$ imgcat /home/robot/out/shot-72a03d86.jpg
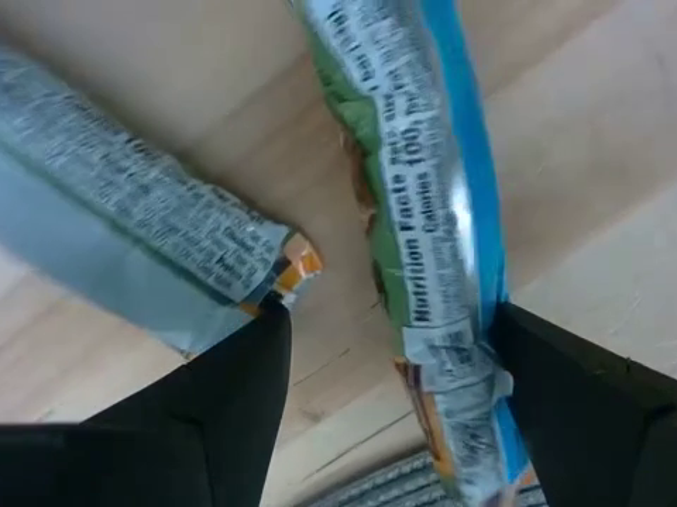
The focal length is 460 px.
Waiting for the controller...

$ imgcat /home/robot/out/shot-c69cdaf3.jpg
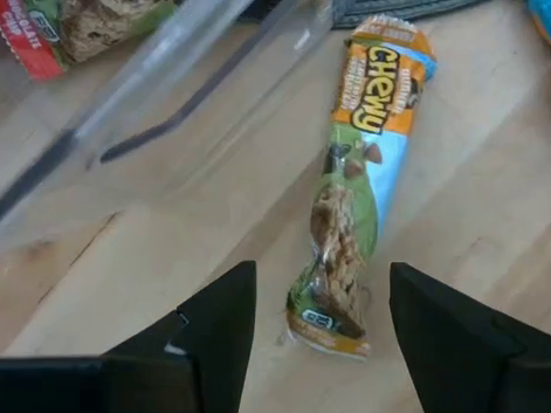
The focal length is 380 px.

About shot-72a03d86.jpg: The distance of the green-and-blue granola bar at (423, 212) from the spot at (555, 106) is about 45 mm.
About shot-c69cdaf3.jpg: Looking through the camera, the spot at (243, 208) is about 159 mm away.
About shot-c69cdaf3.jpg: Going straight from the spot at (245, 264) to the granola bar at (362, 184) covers 56 mm.
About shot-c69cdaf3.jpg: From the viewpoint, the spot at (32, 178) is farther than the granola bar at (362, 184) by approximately 24 mm.
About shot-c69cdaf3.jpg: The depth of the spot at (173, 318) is 71 mm.
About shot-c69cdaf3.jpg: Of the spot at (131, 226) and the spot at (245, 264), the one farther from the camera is the spot at (131, 226).
